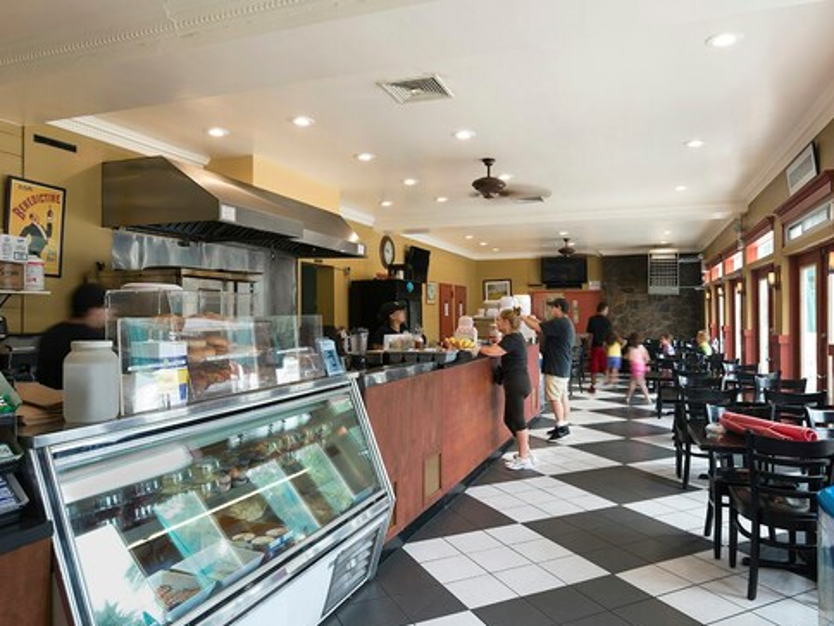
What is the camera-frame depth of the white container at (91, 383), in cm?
175.8
